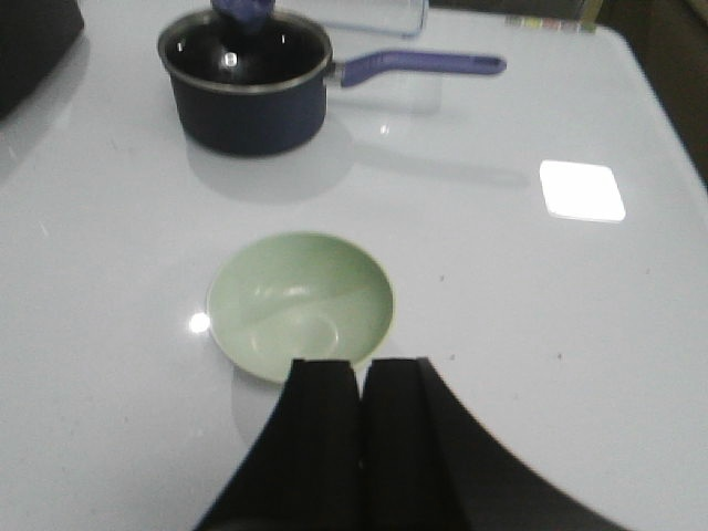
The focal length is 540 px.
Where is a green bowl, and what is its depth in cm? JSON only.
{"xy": [303, 295], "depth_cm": 46.2}
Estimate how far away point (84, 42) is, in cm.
69.4
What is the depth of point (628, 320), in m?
0.474
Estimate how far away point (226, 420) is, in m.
0.390
